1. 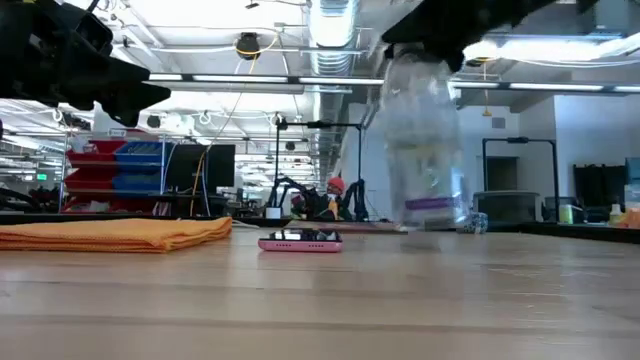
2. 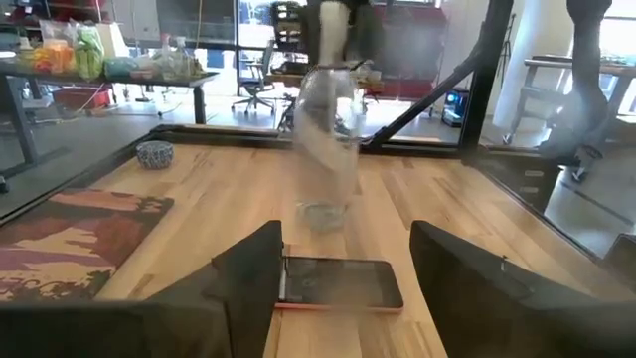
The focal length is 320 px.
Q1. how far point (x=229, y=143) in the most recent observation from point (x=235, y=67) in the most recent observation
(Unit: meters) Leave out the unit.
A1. 2.60

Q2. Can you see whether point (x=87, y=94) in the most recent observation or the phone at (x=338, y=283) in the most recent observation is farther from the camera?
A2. point (x=87, y=94) in the most recent observation

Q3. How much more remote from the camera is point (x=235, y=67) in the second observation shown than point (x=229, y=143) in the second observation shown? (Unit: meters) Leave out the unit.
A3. 2.32

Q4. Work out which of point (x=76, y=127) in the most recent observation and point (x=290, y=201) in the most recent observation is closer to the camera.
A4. point (x=290, y=201) in the most recent observation

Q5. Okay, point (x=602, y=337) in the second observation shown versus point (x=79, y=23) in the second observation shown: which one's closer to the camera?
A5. point (x=602, y=337) in the second observation shown

